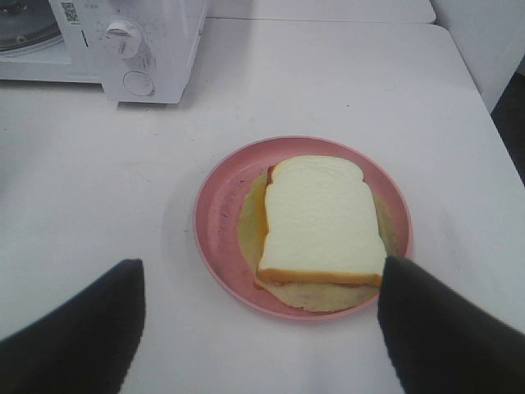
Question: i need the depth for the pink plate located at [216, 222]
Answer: 416 mm

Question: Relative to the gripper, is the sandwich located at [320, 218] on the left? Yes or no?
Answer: No

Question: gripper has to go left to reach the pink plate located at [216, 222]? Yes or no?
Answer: Yes

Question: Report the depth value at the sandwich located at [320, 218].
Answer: 364 mm

